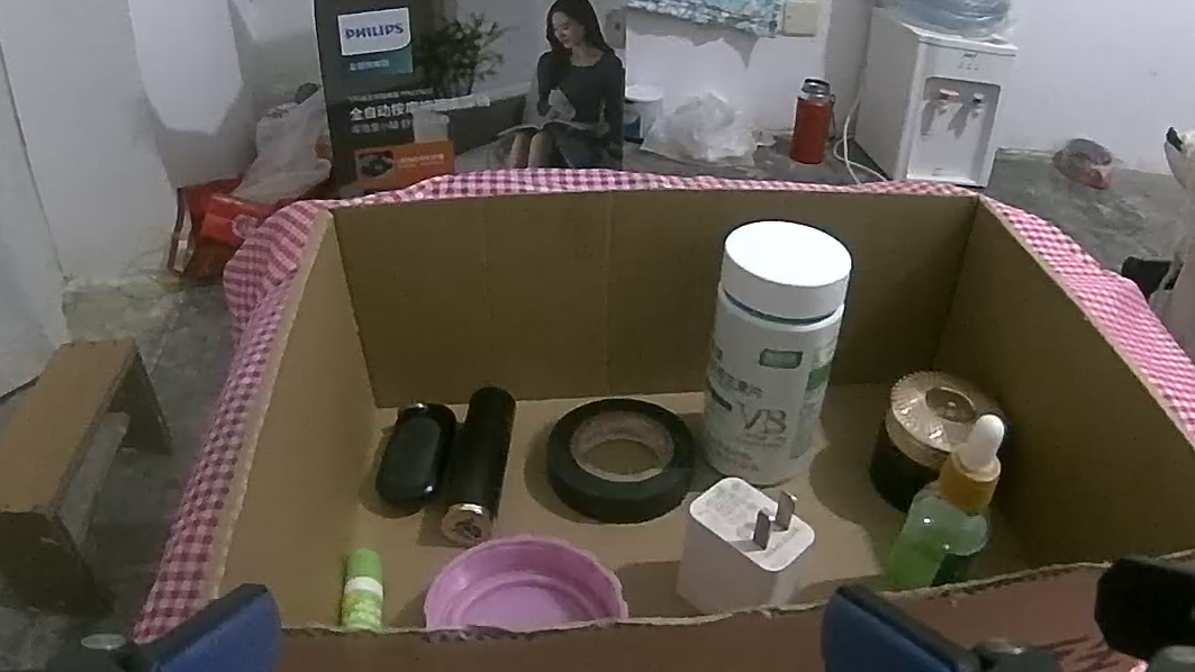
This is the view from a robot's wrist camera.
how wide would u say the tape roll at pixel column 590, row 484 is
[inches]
roughly 2.5in
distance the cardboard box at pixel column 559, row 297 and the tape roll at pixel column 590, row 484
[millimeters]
roughly 86mm
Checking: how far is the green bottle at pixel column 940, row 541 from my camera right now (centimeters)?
roughly 27.7cm
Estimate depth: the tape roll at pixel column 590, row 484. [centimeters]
roughly 35.0cm
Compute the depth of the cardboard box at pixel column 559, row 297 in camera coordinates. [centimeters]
roughly 37.6cm
